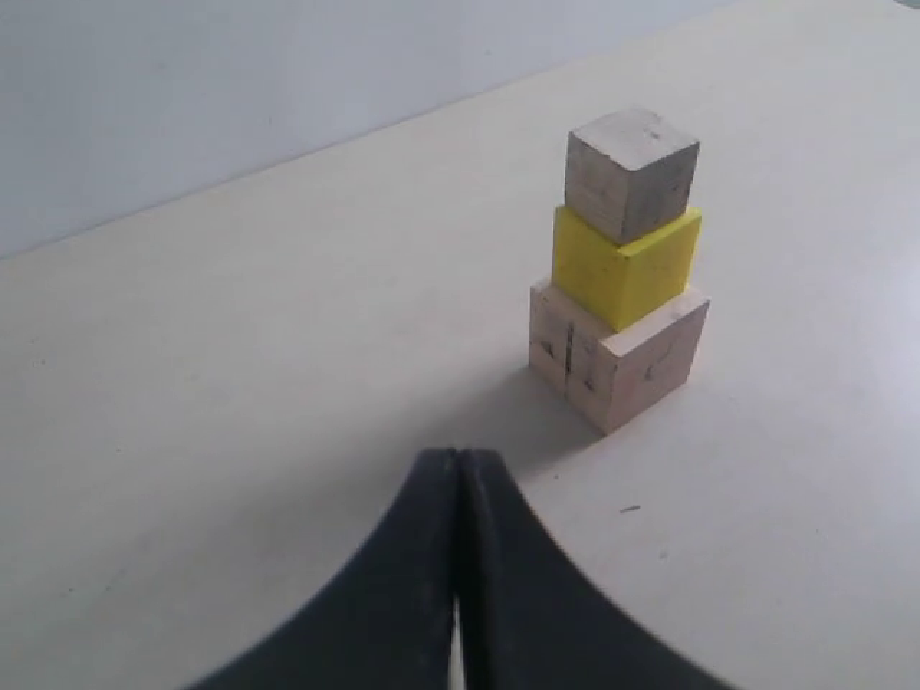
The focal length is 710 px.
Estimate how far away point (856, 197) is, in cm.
63.4
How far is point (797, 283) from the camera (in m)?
0.56
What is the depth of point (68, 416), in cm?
50.0
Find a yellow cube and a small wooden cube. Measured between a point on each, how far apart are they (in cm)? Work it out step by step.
Yellow cube: at (624, 281), depth ≈ 39.7 cm
Small wooden cube: at (630, 164), depth ≈ 35.8 cm
Gap across the image ≈ 5.7 cm
Depth gap = 39.7 - 35.8 = 3.9 cm
Total distance = sqrt(gap across the image^2 + depth gap^2) = sqrt(5.7^2 + 3.9^2) = 6.9 cm
